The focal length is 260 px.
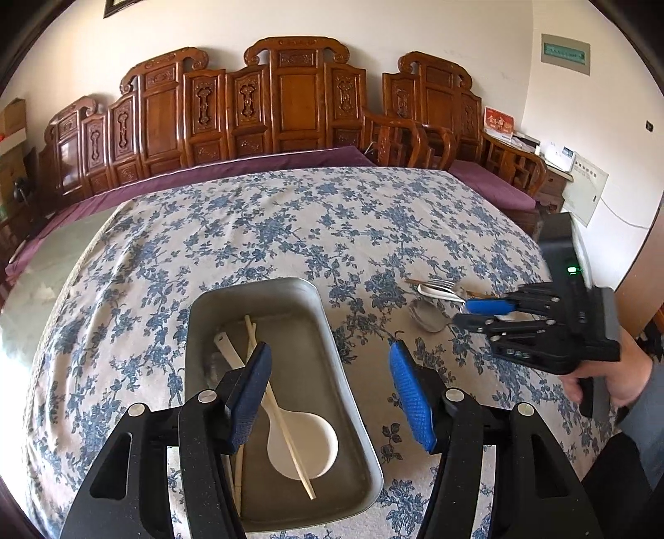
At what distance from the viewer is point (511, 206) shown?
35.17 inches

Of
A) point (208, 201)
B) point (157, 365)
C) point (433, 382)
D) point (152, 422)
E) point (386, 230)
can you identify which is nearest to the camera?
point (152, 422)

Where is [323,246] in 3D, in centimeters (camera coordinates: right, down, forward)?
(-1.1, -5.1, 36.9)

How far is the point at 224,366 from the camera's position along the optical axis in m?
0.225

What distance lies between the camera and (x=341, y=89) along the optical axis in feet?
3.324

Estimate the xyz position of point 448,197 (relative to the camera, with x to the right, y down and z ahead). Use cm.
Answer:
(28.2, -20.4, 54.9)

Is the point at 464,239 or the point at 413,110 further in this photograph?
the point at 413,110

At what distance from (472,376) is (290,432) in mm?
188

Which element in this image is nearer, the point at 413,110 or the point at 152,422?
the point at 152,422

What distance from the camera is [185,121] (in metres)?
0.911

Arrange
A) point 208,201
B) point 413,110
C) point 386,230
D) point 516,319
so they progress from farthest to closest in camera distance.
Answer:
point 413,110 > point 208,201 > point 386,230 > point 516,319

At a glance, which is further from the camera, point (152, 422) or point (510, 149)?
point (510, 149)

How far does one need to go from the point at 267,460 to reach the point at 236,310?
0.493 feet

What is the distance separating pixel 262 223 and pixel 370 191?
250 mm

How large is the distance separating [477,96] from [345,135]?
3.235 feet

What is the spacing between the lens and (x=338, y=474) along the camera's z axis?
6.39 inches

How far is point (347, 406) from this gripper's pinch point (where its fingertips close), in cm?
8.1

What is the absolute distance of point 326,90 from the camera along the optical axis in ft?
3.276

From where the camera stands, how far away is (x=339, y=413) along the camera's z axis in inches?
7.95

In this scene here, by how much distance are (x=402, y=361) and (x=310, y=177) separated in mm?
554

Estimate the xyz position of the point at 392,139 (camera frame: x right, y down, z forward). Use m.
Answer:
(0.241, -0.565, 0.874)

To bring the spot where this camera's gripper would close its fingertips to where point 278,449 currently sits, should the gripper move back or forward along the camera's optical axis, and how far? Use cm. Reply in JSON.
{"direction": "forward", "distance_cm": 2.6}

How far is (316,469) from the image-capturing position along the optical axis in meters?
0.142

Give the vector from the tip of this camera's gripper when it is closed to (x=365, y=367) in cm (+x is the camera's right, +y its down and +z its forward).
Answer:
(3.3, 4.8, 10.6)

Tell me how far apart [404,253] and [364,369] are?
0.203m

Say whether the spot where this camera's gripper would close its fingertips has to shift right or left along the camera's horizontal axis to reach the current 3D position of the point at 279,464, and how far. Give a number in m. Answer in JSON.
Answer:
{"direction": "left", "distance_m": 0.037}

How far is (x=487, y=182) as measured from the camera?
960 mm
